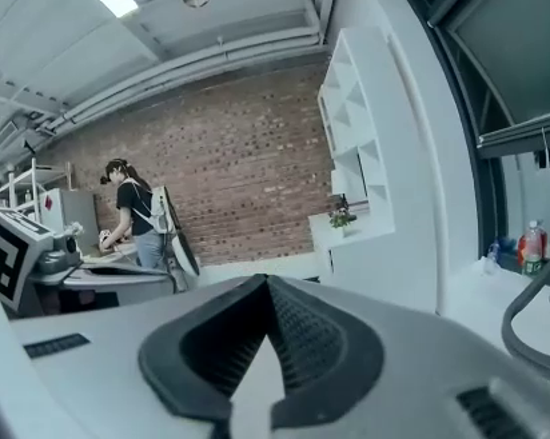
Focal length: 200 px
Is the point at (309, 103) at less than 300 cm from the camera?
yes
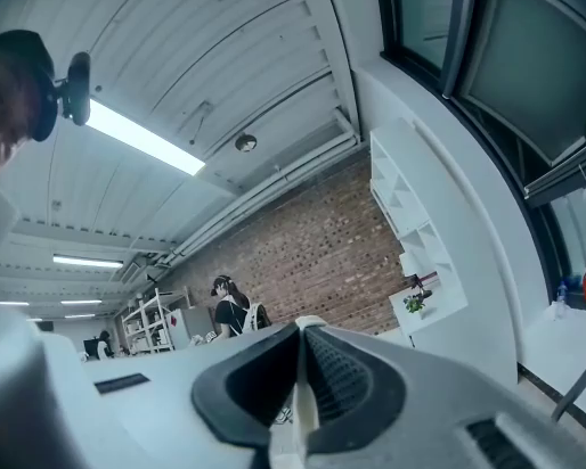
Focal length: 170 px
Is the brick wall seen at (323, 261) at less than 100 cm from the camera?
no
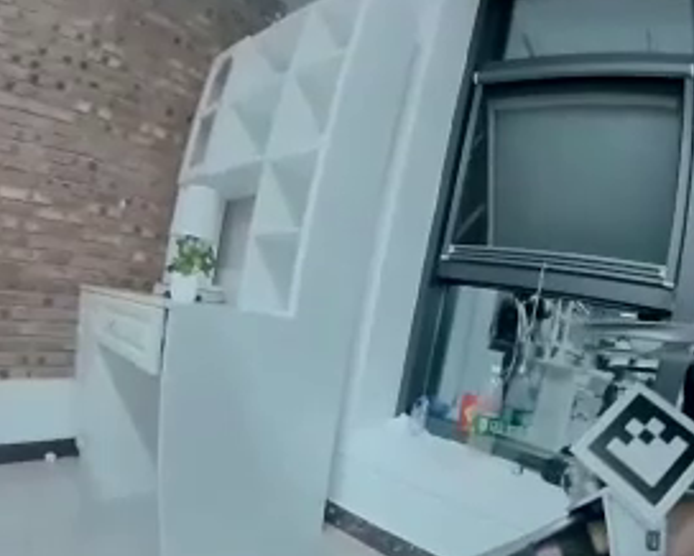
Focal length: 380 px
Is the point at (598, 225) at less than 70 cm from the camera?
no
